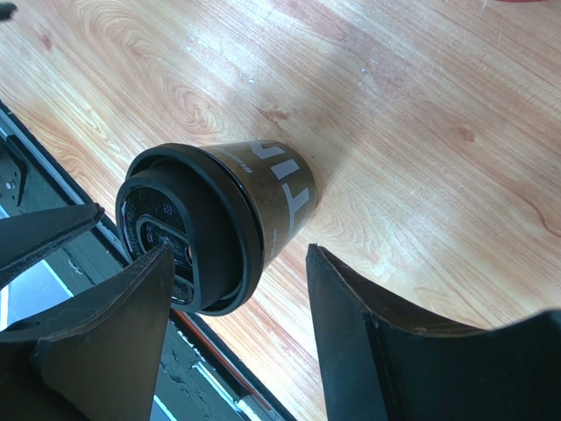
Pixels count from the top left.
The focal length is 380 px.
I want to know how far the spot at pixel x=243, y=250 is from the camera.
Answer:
Roughly 16.4 centimetres.
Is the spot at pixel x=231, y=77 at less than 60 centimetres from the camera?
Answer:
Yes.
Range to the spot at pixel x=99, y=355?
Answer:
Roughly 7.1 centimetres.
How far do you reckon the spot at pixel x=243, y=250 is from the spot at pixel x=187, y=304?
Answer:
Roughly 3.9 centimetres.
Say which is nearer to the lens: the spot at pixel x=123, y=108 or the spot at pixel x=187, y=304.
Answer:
The spot at pixel x=187, y=304.
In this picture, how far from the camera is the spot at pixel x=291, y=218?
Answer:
Roughly 20.1 centimetres.
